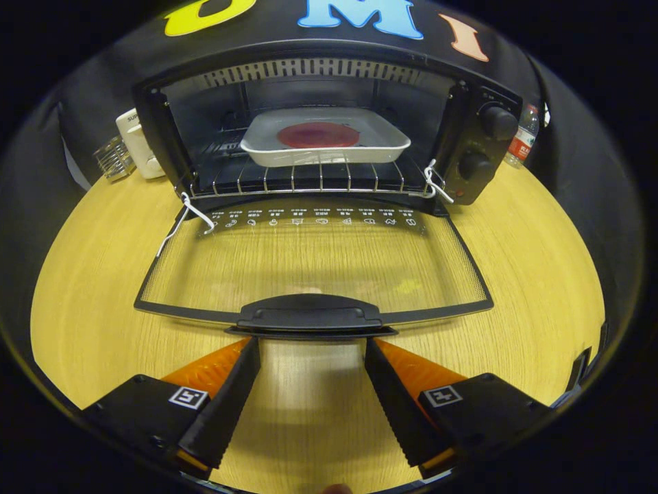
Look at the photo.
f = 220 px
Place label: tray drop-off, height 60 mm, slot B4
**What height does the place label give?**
60 mm

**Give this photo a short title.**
Open toaster oven on a table

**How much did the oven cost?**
I can't tell the oven's price from this photo.

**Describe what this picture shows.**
A gripper with two jaws faces a black toaster oven with its door open, holding a white tray with something red in it, on a light wood table with colourful letters above.

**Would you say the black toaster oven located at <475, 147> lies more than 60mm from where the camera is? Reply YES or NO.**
YES

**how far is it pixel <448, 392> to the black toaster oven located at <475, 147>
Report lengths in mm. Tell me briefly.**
I'd say 209mm.

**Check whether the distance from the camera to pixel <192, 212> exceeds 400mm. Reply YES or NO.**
NO

